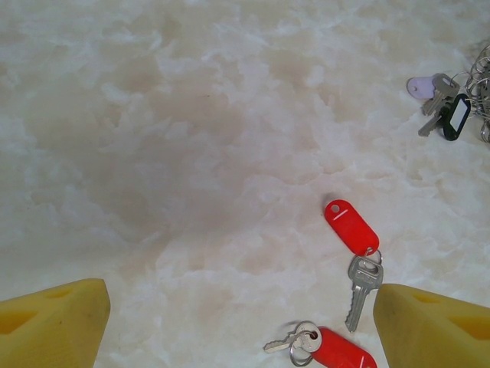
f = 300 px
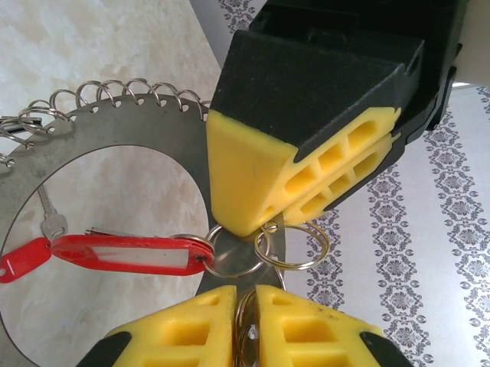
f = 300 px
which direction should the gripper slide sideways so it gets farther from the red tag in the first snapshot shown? Left
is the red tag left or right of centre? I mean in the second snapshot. Left
